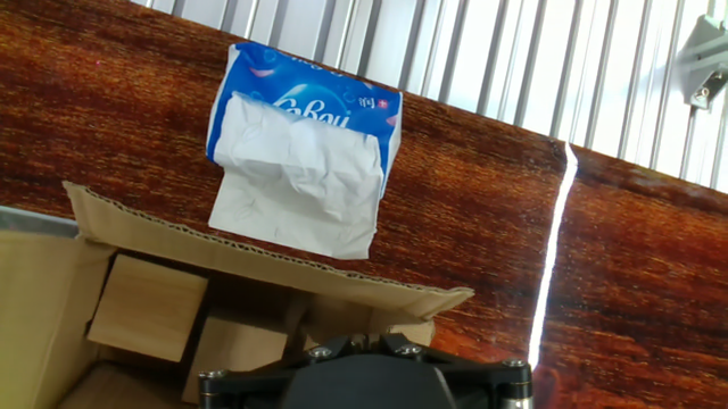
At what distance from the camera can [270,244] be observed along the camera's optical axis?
0.440m

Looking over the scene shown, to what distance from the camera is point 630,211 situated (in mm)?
534

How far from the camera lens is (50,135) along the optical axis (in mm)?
399

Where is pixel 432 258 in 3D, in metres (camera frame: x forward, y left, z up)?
(0.478, -0.060, -0.043)

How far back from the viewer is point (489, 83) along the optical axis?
49.7cm

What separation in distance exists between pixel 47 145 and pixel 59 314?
0.186 metres

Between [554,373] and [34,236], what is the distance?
45.5 centimetres

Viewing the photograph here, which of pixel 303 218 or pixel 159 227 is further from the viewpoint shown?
pixel 303 218

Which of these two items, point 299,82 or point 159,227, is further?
point 299,82

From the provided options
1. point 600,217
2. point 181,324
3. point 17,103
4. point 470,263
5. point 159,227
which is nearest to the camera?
point 159,227

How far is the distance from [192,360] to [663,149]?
504 mm

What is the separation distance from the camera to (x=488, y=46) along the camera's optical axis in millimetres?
497

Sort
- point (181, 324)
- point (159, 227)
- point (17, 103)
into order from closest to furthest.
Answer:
point (159, 227), point (181, 324), point (17, 103)

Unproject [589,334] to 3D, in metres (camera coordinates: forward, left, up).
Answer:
(0.519, -0.222, -0.124)

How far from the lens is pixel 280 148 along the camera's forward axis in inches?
15.48

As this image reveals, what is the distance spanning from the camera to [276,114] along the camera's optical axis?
39.5 centimetres

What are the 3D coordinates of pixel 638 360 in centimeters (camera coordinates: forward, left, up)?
(53.4, -27.9, -15.4)

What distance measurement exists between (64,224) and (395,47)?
12.29 inches

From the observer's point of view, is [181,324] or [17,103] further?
[17,103]

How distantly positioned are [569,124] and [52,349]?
1.544ft

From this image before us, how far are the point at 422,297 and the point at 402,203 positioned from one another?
206 mm

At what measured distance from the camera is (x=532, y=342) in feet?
1.651

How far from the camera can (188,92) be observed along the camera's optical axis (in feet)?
1.398
